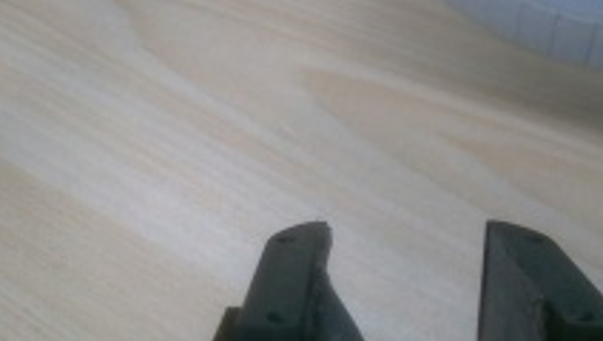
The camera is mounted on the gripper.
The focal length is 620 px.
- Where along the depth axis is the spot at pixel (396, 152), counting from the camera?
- 16.5 cm.
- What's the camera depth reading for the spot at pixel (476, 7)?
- 18.0 cm.
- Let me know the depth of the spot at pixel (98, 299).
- 15.8 cm.
